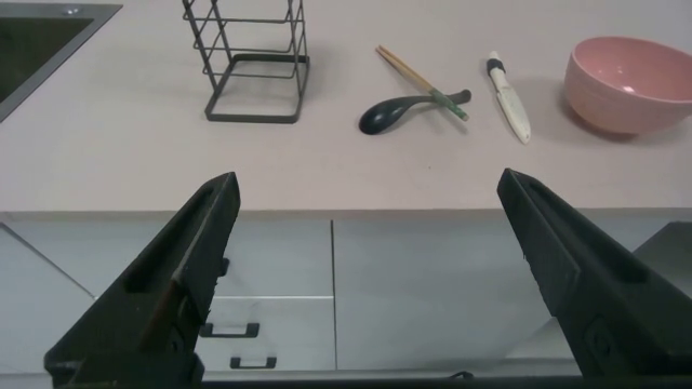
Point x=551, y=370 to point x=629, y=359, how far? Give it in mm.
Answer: The Euclidean distance from point x=551, y=370 to point x=629, y=359 measures 1138 millimeters.
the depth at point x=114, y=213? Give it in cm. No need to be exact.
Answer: Seen from the camera, point x=114, y=213 lies at a depth of 33 centimeters.
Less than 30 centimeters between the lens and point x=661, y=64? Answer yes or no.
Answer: no
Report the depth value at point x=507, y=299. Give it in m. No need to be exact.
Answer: The range from the camera to point x=507, y=299 is 0.57 meters.
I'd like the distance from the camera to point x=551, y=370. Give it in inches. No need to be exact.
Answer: Measured from the camera, point x=551, y=370 is 38 inches away.
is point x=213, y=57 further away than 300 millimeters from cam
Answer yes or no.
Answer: yes
